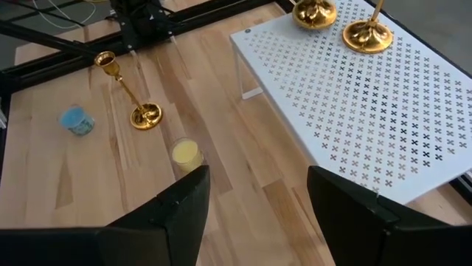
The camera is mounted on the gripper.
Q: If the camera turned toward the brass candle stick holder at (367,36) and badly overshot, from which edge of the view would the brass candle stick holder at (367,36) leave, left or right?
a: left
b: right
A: a
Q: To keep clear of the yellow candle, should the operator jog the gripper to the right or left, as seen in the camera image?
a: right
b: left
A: a
